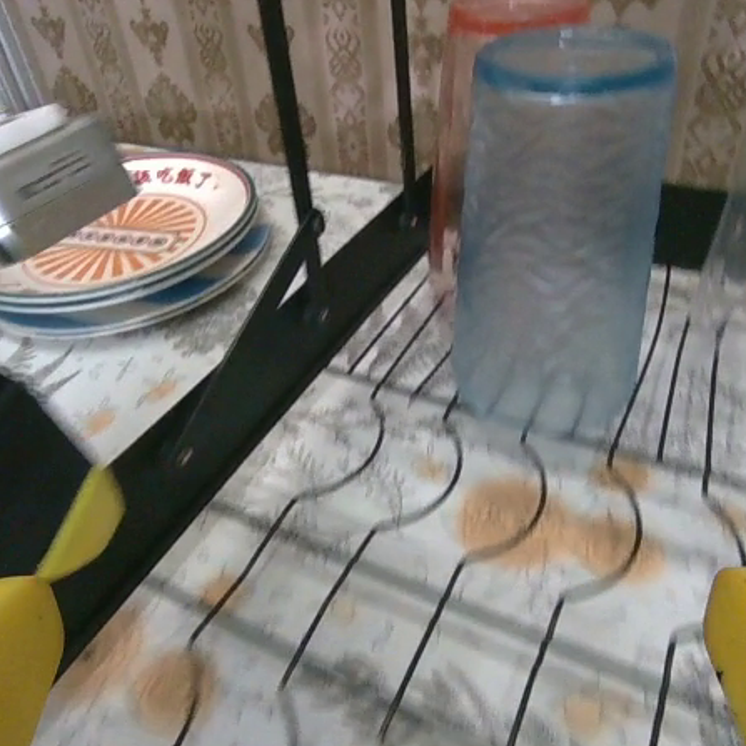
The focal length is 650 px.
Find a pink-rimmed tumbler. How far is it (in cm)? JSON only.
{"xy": [513, 12], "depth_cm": 27.5}
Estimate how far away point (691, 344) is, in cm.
34.7
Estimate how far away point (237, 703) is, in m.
0.22
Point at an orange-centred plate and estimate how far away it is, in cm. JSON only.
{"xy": [122, 232], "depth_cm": 45.3}
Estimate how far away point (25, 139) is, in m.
0.16
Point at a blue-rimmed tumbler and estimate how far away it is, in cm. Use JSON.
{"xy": [563, 226], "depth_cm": 23.7}
